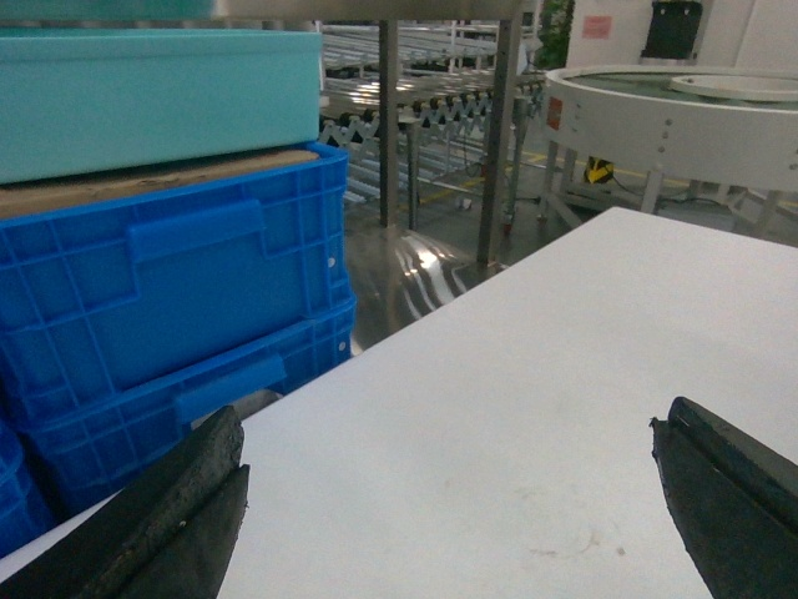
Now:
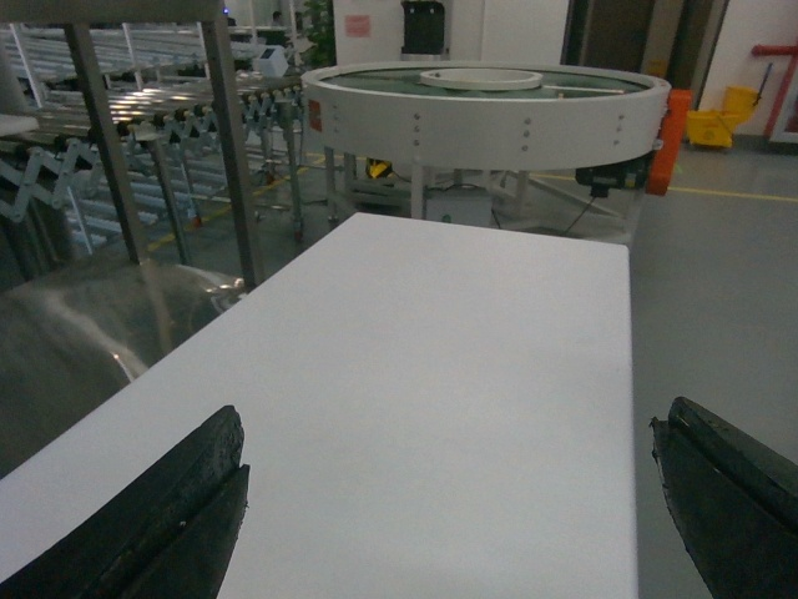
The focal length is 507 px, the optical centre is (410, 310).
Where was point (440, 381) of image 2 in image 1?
[718, 368]
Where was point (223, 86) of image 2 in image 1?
[505, 79]
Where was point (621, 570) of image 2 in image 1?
out of view
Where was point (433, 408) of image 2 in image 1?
[713, 389]
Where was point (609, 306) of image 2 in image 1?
out of view
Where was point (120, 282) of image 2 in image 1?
[370, 241]
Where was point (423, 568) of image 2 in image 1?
hidden
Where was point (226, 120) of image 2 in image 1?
[500, 109]
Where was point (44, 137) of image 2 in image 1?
[332, 113]
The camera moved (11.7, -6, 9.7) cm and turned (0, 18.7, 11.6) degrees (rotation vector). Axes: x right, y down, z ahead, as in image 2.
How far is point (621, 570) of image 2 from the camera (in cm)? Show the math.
Match in image 1: out of view, so can't triangulate
Estimated depth ≈ 34.1 cm
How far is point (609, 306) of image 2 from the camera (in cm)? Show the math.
Match in image 1: out of view, so can't triangulate
Estimated depth ≈ 66.0 cm
